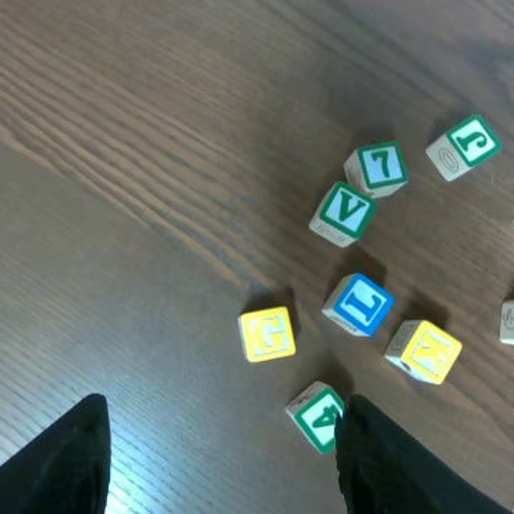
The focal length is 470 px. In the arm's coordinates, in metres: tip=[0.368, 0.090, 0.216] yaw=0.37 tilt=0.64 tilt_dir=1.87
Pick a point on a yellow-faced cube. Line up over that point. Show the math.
Yellow-faced cube: pixel (266, 329)
Spot straight below the gripper: (201, 366)
Error right in the picture ≈ 0.040 m
Error up in the picture ≈ 0.025 m
Picture right, in the arm's axes = (cos(yaw), sin(yaw)) = (cos(0.37), sin(0.37)) = (0.932, 0.362)
Picture up, in the arm's axes = (-sin(yaw), cos(yaw)) = (-0.362, 0.932)
Move = error right × picture right + error up × picture up = 0.040 × (0.932, 0.362) + 0.025 × (-0.362, 0.932) = (0.028, 0.038) m
New position = tip + move = (0.368, 0.090) + (0.028, 0.038) = (0.396, 0.128) m
Distance to move = √(0.028² + 0.038²) = 0.047 m
Lined up to begin with (within 0.02 m)? 0.047 ≥ 0.02, so no
